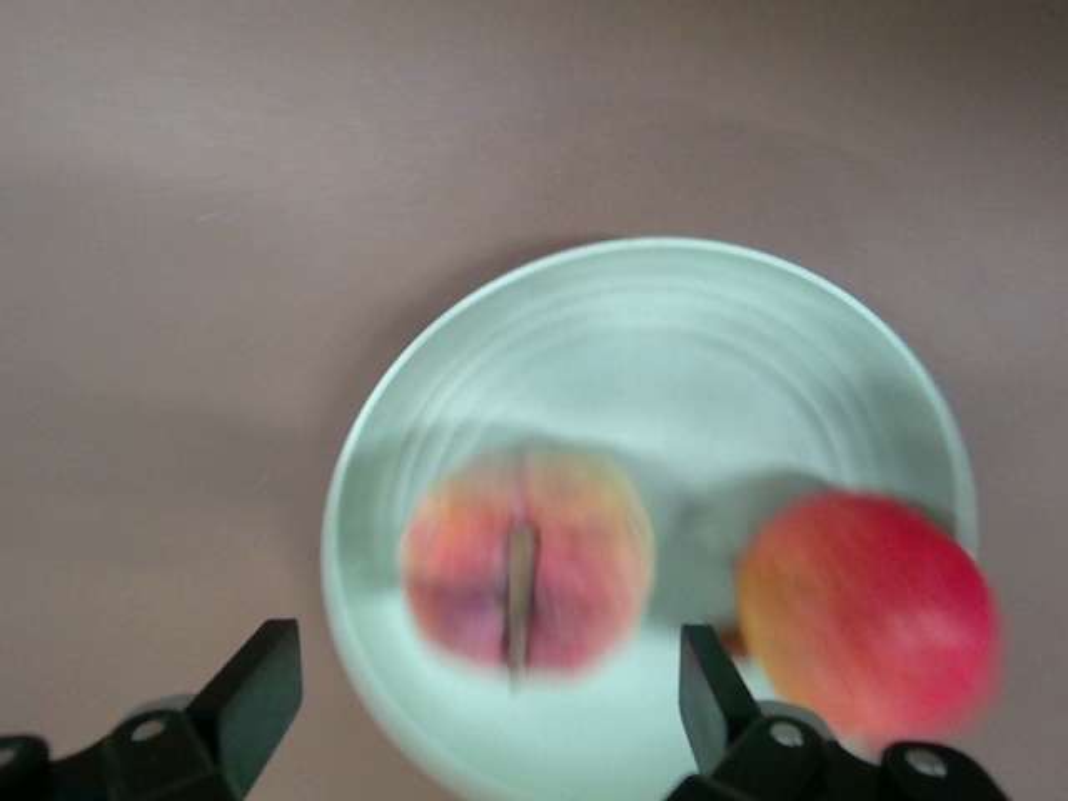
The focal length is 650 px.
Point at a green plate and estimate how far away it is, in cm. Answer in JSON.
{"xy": [740, 384], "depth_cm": 23.8}
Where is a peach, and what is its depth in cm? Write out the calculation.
Pixel: (528, 559)
Endpoints: (401, 561), (653, 561)
Size in pixels = 653 − 401 = 252 px
Actual size ≈ 7.5 cm
Depth = focal length × actual size / size in pixels = 650 × 7.5 / 252 = 19.3 cm
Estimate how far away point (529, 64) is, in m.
0.216
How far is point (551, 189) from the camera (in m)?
0.225
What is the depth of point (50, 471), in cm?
24.8
